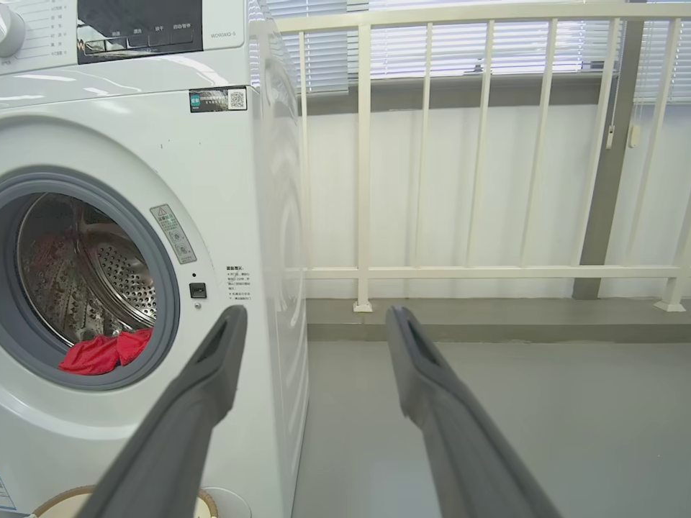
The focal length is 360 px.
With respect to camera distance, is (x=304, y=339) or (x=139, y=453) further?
(x=304, y=339)

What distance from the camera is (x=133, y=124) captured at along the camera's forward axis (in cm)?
39.5

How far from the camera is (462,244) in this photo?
1479 mm

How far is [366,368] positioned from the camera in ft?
3.709

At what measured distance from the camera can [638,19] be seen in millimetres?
1196

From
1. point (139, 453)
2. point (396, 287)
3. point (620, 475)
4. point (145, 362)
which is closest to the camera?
point (139, 453)

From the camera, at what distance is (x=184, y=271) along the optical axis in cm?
45.2

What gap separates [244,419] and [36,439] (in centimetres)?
36.4

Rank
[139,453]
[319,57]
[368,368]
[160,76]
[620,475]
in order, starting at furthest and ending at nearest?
[319,57], [368,368], [620,475], [160,76], [139,453]

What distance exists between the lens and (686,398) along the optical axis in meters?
0.992

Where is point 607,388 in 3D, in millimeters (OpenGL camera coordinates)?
(739, -370, -1043)

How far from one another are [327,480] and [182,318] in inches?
18.89

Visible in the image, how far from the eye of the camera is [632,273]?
139.2 cm

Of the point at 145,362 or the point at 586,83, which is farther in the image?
the point at 586,83

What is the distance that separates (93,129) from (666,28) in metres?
1.655

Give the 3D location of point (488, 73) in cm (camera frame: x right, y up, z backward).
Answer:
(46.0, 60.3, -124.9)

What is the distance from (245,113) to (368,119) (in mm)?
921

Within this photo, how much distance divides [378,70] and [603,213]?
0.990m

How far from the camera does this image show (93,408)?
501 millimetres

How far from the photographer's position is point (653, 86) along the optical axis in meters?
1.286

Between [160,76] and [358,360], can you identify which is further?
[358,360]

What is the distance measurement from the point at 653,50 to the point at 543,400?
1.178 m

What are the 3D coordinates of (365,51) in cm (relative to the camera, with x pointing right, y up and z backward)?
(5.8, 67.2, -120.7)
